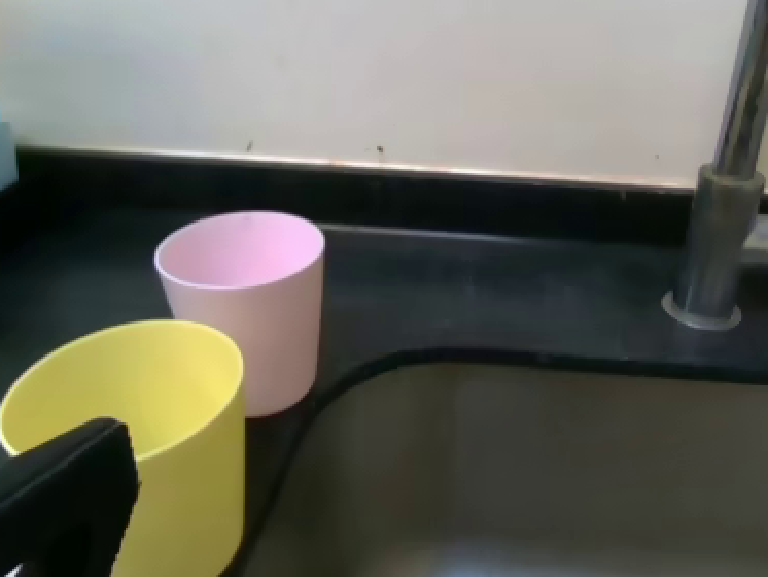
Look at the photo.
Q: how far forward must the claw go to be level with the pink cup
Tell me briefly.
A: Still 16.6 cm.
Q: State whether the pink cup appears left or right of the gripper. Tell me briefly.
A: Left, no doubt.
